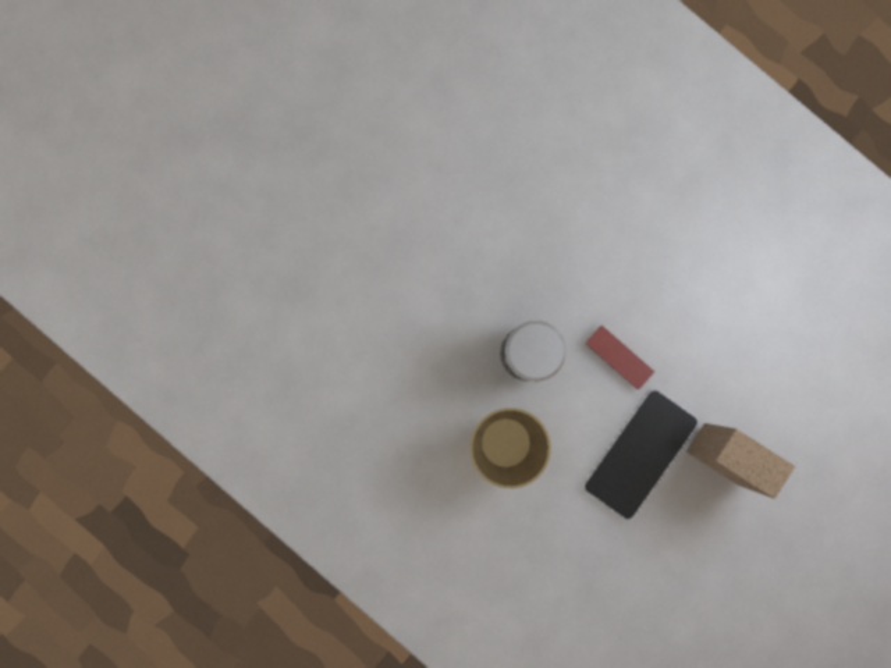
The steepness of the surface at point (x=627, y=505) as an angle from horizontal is 0 degrees.
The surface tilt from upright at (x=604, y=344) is 90 degrees.
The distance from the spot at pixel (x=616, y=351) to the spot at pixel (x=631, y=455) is 0.124 m.
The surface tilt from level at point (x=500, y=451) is 0 degrees.
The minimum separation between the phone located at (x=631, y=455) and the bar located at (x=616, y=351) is 0.010 m.
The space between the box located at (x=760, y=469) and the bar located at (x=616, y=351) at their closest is 0.085 m.
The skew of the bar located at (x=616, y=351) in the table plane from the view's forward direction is 47 degrees.
